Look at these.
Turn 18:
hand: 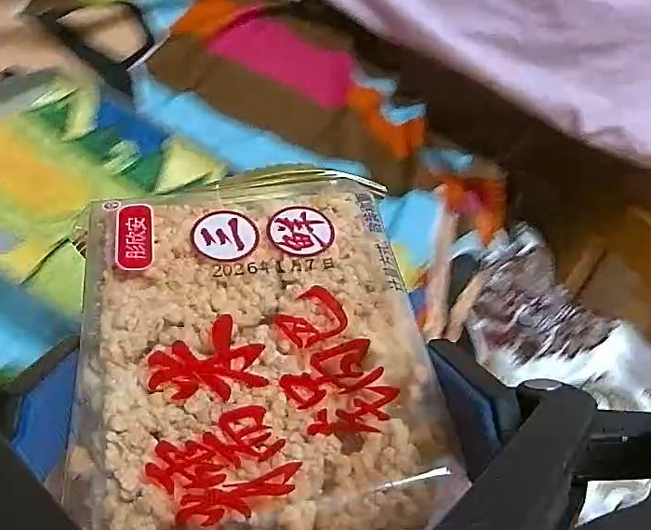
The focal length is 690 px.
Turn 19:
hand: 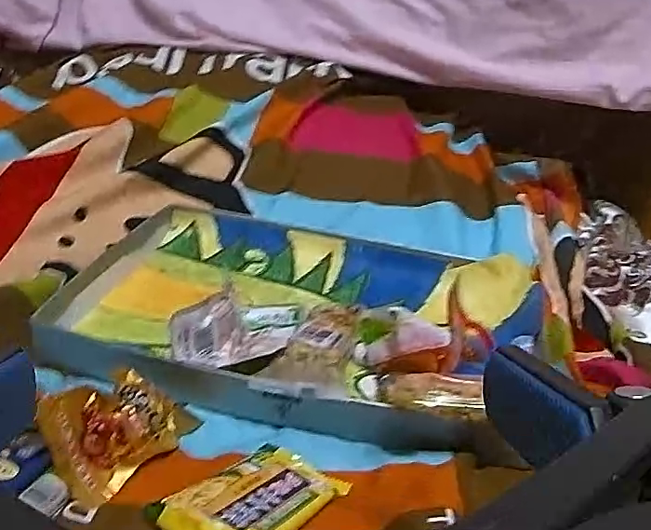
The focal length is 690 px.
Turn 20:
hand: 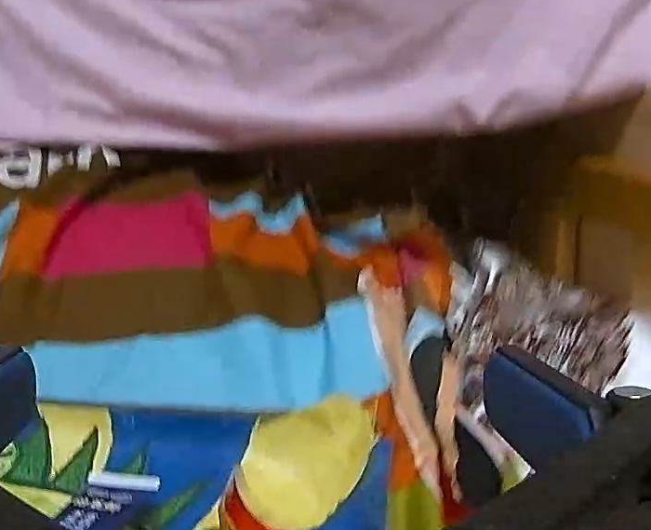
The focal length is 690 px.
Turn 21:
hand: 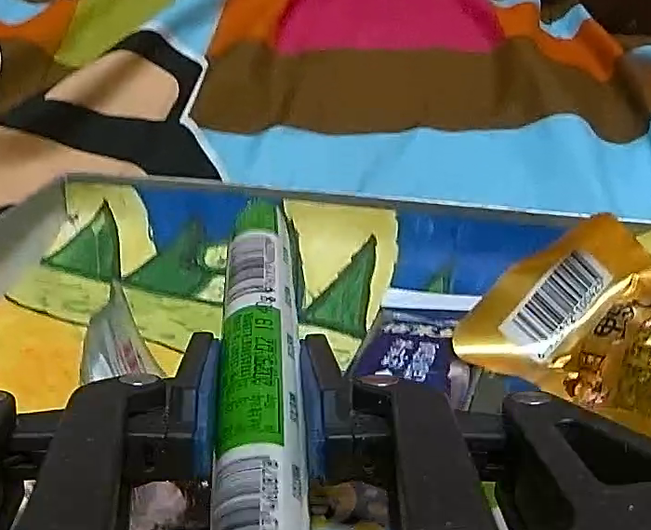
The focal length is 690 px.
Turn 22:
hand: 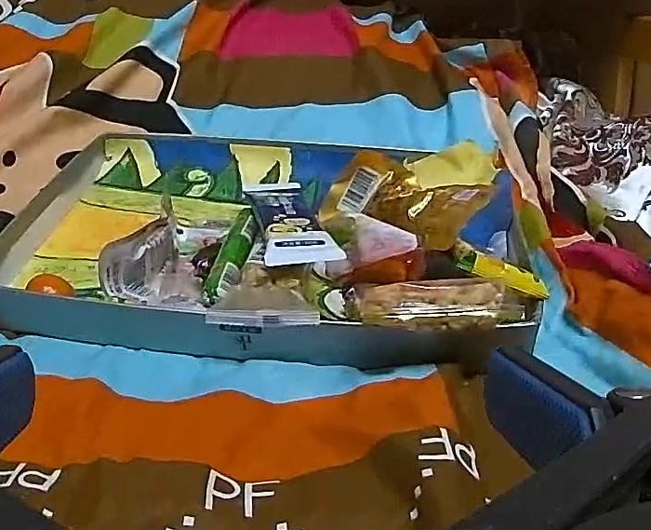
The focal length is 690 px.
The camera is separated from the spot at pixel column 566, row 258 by 45.3 cm.
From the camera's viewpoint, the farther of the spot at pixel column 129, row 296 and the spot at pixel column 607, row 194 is the spot at pixel column 607, row 194.
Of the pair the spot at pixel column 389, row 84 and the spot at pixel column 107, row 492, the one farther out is the spot at pixel column 389, row 84.
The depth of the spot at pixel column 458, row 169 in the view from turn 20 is 80.9 cm.
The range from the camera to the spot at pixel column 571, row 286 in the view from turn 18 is 79.1 cm.
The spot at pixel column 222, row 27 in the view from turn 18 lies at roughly 65.2 cm from the camera.
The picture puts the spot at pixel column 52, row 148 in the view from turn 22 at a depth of 58.9 cm.
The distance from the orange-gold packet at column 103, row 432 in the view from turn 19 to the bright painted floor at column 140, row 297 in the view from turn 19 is 22.0 cm.
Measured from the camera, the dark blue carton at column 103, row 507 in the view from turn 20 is 34.5 cm away.
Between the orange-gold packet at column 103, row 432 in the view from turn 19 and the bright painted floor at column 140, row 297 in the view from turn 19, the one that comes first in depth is the orange-gold packet.
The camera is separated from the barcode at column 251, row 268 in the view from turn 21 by 15.6 cm.
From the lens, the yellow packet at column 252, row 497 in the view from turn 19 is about 33.0 cm away.
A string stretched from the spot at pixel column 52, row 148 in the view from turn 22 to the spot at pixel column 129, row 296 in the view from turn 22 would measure 27.1 cm.
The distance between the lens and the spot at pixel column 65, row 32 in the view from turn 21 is 41.3 cm.
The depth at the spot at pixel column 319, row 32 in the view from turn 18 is 71.7 cm.
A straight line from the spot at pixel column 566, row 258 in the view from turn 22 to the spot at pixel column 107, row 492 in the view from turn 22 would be 32.6 cm long.
